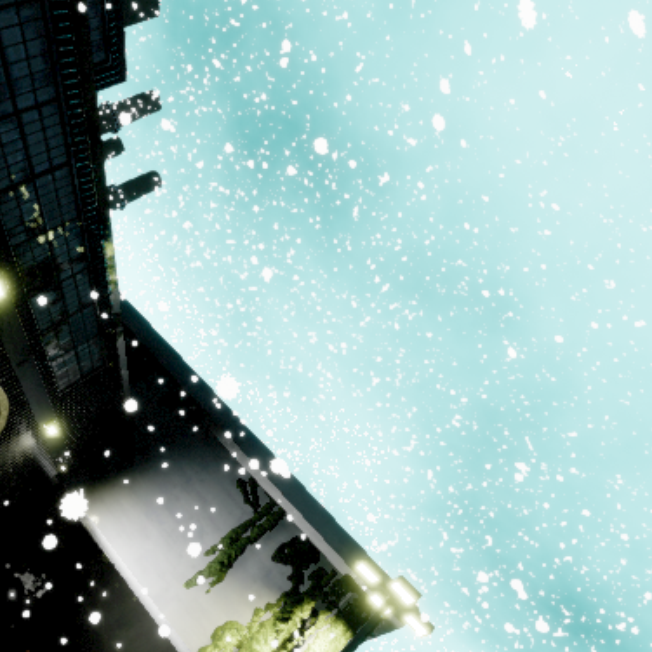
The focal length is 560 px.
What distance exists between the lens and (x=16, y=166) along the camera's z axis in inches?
331

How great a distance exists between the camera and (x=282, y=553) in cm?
1752

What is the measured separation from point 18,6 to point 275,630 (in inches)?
642

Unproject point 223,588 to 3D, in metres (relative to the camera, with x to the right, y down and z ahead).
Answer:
(-3.27, 8.14, 16.49)

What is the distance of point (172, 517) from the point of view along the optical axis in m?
17.3

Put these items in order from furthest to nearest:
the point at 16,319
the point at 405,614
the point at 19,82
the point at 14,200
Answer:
1. the point at 405,614
2. the point at 16,319
3. the point at 14,200
4. the point at 19,82

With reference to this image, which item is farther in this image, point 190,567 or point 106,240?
point 190,567

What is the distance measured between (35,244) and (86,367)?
4.83 meters

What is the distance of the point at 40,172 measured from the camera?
8.85 meters

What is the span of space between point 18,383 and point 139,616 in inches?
456

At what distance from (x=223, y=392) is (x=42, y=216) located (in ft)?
29.3

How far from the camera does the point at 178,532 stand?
1709 cm

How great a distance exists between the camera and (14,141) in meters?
8.12

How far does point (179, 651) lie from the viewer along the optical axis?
1785 cm

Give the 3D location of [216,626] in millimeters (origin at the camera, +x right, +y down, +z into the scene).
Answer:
(-3356, 8989, 15820)

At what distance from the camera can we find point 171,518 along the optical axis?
1727cm

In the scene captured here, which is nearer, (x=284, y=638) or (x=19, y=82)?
(x=19, y=82)

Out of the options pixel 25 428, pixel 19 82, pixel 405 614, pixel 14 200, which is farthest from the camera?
pixel 405 614

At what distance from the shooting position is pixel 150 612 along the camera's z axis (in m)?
18.6

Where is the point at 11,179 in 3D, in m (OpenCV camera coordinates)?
(-5.14, -2.35, 8.48)

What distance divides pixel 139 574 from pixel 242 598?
324 centimetres

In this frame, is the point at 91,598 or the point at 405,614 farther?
the point at 91,598

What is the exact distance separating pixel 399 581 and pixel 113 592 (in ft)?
36.2
